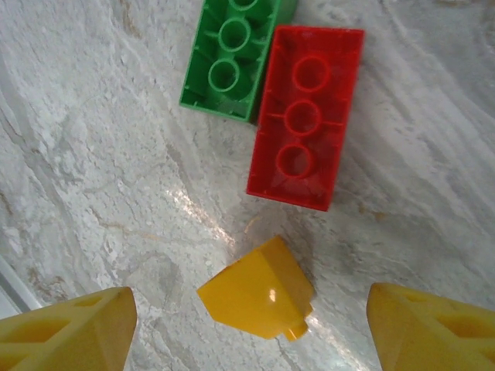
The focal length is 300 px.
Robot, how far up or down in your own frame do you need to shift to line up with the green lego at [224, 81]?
Up: 57 millimeters
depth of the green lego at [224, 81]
129 millimeters
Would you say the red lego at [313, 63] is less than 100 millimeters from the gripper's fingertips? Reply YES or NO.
YES
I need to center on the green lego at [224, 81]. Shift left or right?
Left
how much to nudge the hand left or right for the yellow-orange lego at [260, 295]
Right: 3 millimeters
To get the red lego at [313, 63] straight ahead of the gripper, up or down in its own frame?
Up
